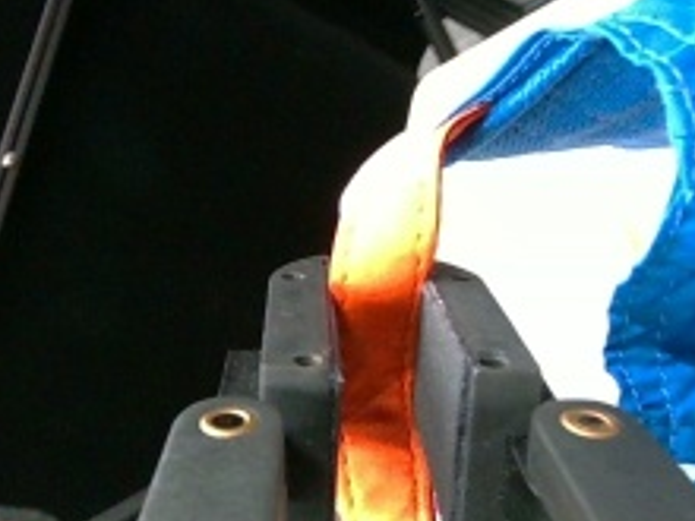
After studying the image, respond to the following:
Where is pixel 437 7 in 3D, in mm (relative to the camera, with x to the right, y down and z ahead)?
(216, -614, 1688)

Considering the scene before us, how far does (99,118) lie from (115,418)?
0.568m

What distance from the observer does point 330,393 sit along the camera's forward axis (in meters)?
0.082

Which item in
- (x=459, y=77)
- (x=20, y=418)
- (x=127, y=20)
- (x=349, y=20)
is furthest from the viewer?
(x=349, y=20)

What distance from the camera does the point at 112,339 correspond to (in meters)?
1.263

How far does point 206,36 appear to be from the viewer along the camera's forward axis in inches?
56.23

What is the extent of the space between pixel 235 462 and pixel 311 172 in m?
1.481

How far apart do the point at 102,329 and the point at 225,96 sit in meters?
0.547

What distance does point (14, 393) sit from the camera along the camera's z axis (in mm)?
1158

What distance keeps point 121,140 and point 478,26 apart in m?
0.931

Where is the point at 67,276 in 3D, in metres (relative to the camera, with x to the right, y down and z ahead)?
(-0.512, 0.029, 1.227)

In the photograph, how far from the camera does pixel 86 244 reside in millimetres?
1252

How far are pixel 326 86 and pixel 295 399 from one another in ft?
5.097

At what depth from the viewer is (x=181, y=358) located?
133.3 cm

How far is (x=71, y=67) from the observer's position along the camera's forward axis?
126.6cm

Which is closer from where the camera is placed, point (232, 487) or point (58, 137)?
point (232, 487)

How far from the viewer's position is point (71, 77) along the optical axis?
1.265 metres

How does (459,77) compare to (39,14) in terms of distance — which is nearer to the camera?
(459,77)

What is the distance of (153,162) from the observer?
1340 mm

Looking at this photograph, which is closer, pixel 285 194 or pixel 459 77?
pixel 459 77

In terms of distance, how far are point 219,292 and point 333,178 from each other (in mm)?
381

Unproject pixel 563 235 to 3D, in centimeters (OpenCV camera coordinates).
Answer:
(16.4, -1.9, 53.2)

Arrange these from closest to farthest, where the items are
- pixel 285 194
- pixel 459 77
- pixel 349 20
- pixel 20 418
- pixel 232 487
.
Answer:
pixel 232 487 → pixel 459 77 → pixel 20 418 → pixel 285 194 → pixel 349 20
